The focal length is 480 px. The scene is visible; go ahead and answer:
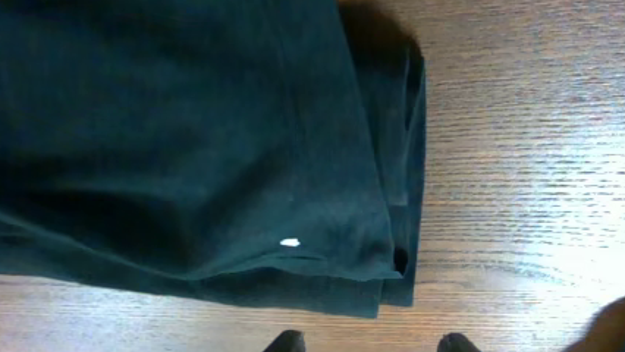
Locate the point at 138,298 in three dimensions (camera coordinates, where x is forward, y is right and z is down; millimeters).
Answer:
(267, -92, 66)

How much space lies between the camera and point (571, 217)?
177 mm

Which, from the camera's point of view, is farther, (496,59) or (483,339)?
(483,339)

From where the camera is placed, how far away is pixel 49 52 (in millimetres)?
186

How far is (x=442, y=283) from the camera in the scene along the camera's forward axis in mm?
210

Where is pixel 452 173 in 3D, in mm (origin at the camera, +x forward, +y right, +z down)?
(180, 54, -1)

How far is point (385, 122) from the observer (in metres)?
0.160

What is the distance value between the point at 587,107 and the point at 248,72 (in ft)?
0.383

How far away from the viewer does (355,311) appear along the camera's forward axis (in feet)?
0.720

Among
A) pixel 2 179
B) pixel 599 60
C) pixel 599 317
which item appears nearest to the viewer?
pixel 599 60

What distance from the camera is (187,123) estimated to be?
0.599ft

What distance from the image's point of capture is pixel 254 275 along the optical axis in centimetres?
21.7

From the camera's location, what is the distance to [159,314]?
0.889 feet

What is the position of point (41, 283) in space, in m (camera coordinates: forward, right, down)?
(0.280, -0.148, 0.060)

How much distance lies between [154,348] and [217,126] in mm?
173

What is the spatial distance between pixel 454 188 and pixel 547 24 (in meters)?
0.069

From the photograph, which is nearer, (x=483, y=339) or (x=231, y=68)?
(x=231, y=68)

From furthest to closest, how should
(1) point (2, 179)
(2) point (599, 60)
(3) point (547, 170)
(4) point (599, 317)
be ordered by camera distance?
(1) point (2, 179), (4) point (599, 317), (3) point (547, 170), (2) point (599, 60)

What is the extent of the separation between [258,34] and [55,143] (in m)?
0.103

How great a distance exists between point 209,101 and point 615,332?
20.2 centimetres

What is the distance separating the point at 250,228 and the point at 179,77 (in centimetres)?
6.1

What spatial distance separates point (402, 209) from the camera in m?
0.179

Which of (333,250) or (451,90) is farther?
(333,250)
